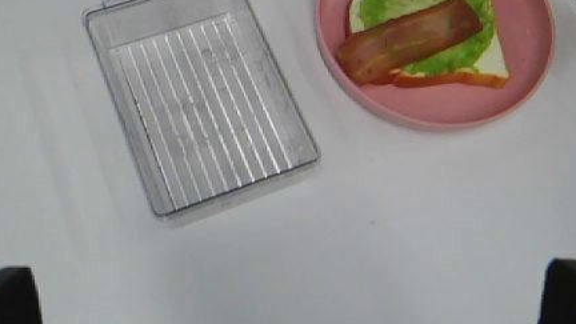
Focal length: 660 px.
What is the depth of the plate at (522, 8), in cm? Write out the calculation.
Physical size ≈ 20.6 cm
Opposite edges: (316, 26), (554, 26)
Size in pixels = 554 − 316 = 238 px
Distance from the camera = focal length × physical size ÷ size in pixels = 660 × 20.6 ÷ 238 = 57.1 cm
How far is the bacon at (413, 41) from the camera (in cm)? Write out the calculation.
Physical size ≈ 12.6 cm
Opposite edges: (342, 68), (477, 17)
Size in pixels = √((477 − 342)² + (68 − 17)²) = 144 px
Distance from the camera = focal length × physical size ÷ size in pixels = 660 × 12.6 ÷ 144 = 57.8 cm
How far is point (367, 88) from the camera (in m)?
0.57
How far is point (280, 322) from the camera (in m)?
0.49
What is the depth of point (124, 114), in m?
0.55
